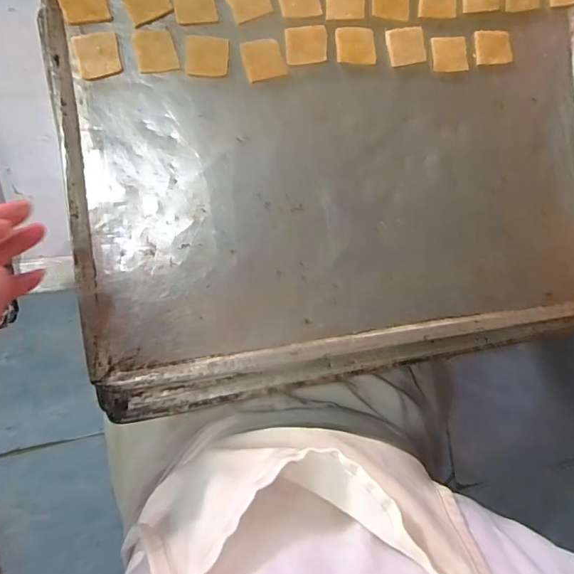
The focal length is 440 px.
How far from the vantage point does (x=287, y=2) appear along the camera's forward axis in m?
0.341

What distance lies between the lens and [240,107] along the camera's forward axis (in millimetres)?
351

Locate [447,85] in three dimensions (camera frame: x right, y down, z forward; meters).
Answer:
(0.144, -0.180, 0.369)

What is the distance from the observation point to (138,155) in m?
0.348

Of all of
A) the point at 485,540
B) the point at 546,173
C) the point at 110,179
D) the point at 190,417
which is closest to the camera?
the point at 485,540

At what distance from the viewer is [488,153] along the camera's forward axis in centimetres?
37.7

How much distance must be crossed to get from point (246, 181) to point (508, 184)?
237 mm

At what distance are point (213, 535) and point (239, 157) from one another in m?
0.262

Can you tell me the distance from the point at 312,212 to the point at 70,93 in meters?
0.210

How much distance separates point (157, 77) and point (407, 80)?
212 millimetres

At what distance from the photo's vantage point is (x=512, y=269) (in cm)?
38.8

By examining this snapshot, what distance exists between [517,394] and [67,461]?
4.497ft

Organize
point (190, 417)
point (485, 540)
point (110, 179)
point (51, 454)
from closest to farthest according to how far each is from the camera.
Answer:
point (485, 540), point (110, 179), point (190, 417), point (51, 454)

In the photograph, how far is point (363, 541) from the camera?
28.6cm

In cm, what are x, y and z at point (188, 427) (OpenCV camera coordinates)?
(-10.1, 14.3, 47.9)

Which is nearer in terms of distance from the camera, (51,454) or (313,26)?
(313,26)

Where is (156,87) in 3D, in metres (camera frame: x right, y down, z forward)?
(-0.105, -0.162, 0.344)

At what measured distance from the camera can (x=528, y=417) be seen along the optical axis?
1.390m

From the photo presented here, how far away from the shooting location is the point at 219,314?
362 millimetres

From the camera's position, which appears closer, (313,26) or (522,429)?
(313,26)

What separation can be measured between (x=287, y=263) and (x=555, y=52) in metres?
0.317

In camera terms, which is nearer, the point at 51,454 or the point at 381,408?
the point at 381,408

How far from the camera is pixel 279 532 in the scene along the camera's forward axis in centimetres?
29.4
